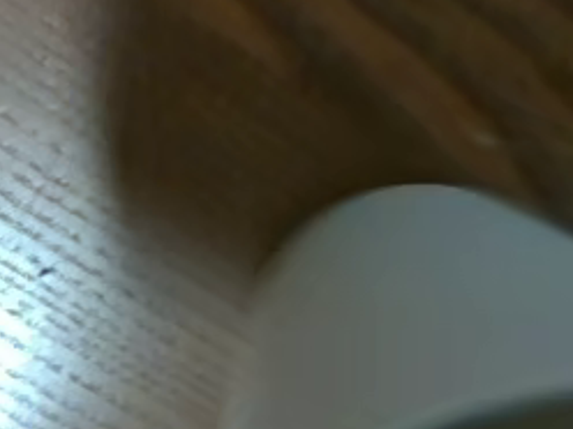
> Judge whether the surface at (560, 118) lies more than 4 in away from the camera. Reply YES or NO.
YES
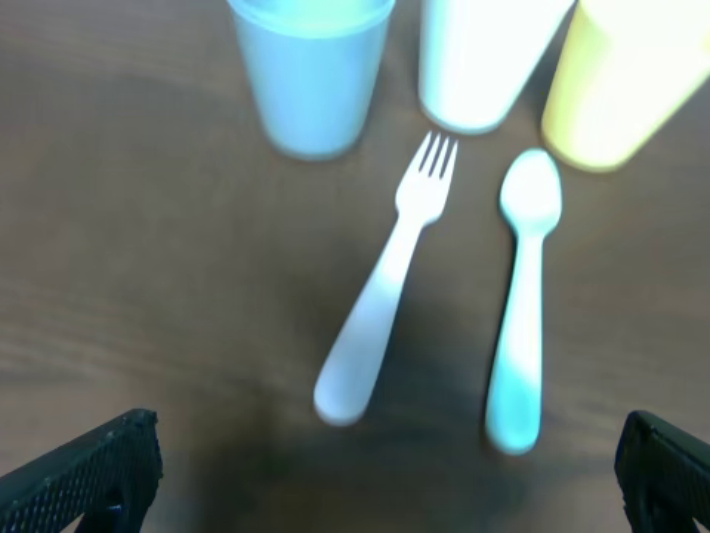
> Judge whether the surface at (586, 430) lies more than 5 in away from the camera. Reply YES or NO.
YES
